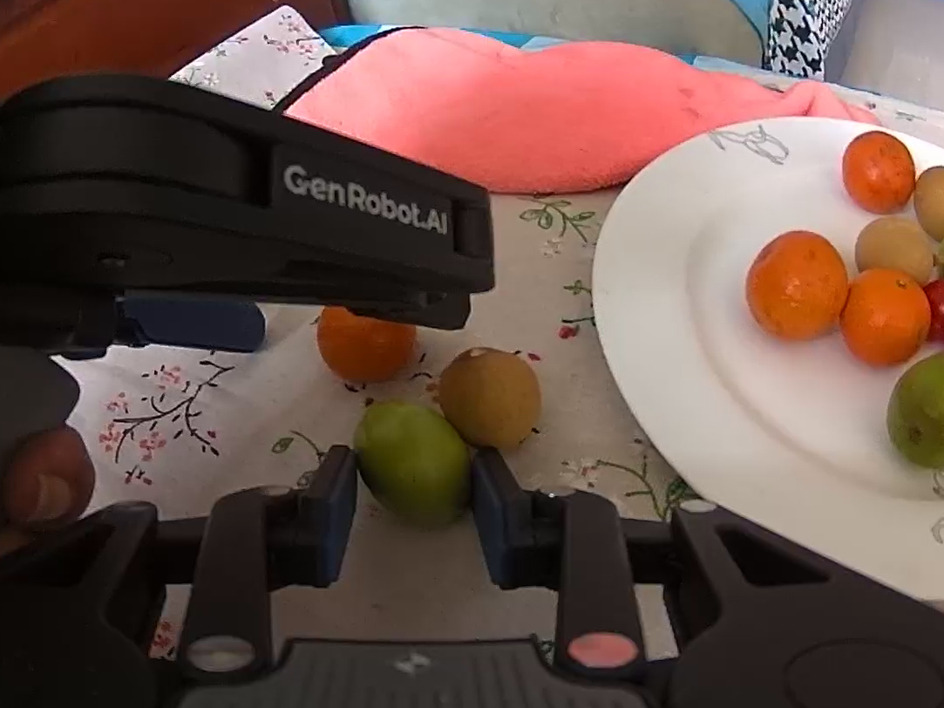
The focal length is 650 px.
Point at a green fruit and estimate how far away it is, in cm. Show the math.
Pixel: (411, 453)
Opposite edges: (412, 404), (412, 522)
Span in pixels = 522 − 404 = 118 px
Actual span ≈ 2.6 cm
Distance from the camera = focal length × actual span ÷ span in pixels = 650 × 2.6 ÷ 118 = 14.3 cm
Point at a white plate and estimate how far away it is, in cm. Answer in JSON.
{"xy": [775, 430], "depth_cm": 15.7}
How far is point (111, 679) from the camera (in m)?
0.049
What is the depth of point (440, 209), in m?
0.109
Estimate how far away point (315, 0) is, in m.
0.463
